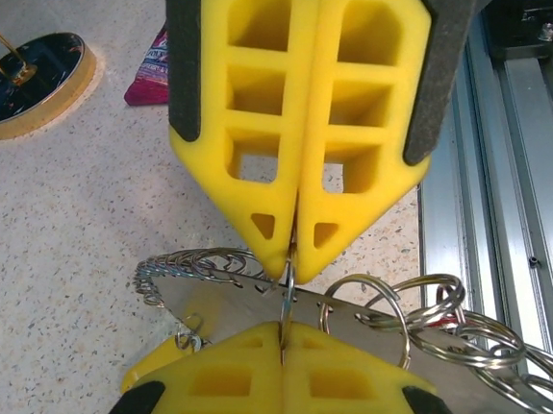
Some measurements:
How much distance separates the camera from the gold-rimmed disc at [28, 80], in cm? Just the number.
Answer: 40.8
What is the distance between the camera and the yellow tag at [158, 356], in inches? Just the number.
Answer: 8.4
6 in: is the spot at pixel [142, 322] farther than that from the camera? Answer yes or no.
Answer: yes
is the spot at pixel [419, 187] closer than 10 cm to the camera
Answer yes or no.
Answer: no
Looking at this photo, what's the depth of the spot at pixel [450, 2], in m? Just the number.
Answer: 0.061
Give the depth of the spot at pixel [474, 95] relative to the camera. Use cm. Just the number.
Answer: 27.1
